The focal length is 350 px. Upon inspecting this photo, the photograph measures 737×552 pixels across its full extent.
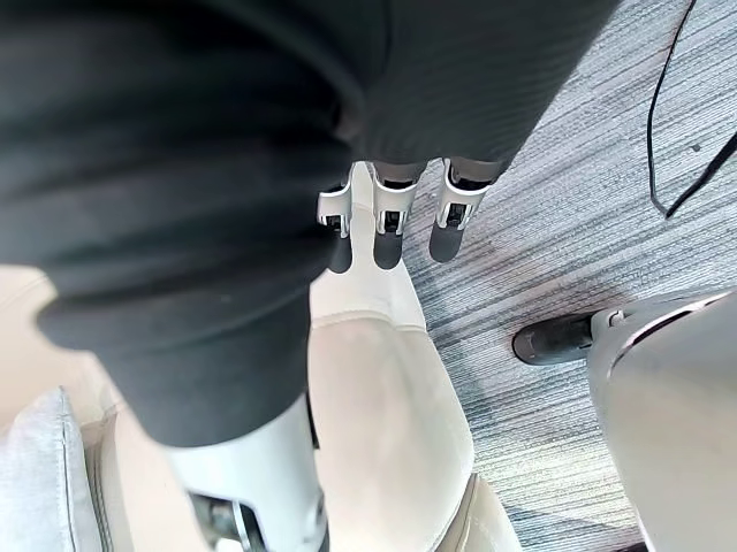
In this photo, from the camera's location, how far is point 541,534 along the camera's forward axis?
0.565m

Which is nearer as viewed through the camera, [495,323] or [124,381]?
[124,381]

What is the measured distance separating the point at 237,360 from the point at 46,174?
37 millimetres

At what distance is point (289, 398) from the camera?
0.233 feet

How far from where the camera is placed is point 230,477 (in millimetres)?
69

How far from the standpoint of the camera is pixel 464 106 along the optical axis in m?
0.071

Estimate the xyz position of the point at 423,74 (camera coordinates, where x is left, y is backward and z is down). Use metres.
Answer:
(-0.011, -0.062, -0.039)

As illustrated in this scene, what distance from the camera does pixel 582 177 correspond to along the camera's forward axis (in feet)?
1.765

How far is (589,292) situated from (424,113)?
572mm

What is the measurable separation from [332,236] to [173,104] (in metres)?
0.034

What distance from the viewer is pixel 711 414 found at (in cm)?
16.5

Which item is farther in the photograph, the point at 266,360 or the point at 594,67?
the point at 594,67

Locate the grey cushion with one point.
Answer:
(40, 483)

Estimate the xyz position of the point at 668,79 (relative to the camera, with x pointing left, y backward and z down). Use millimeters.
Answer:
(-448, -499, -307)

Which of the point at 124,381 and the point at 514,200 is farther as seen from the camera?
the point at 514,200

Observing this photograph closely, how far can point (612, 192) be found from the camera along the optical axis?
524mm

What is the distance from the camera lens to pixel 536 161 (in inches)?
22.17
